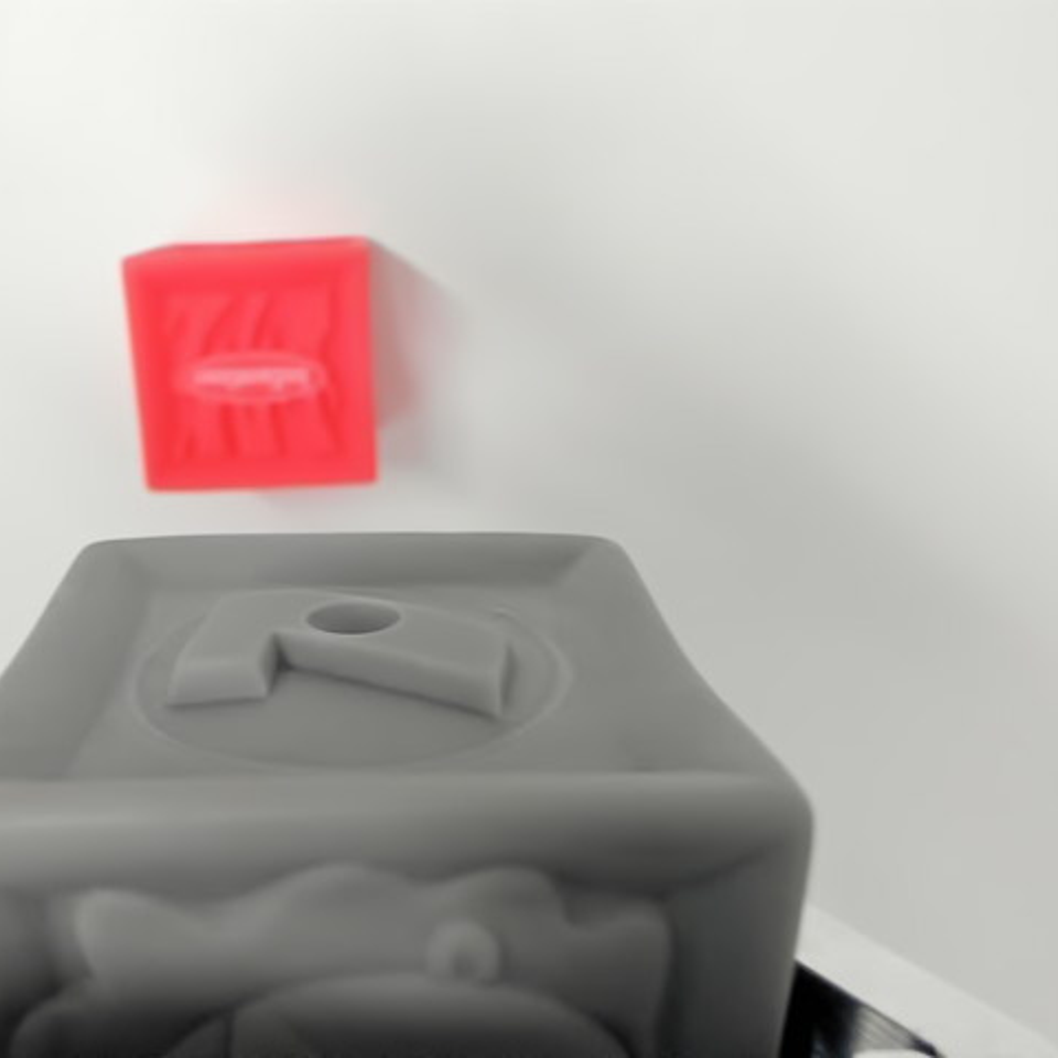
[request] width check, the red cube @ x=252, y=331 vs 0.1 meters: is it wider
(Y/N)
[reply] N
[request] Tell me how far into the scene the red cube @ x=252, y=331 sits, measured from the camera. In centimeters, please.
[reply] around 25.1 centimeters
